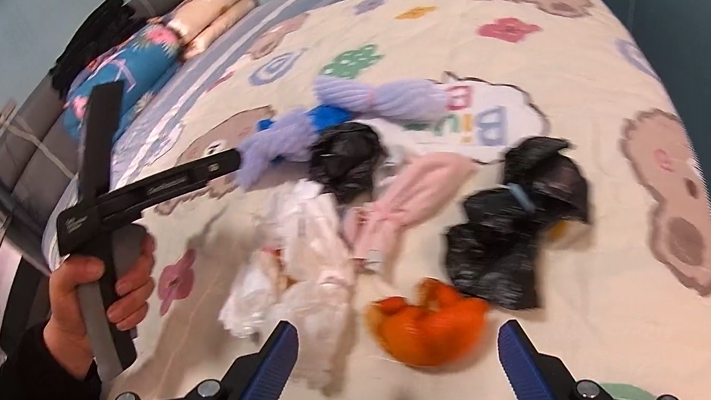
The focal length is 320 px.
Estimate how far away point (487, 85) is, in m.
0.292
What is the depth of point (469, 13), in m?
0.388
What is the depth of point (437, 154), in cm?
23.5
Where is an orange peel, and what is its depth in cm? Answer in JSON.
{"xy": [429, 329], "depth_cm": 15.7}
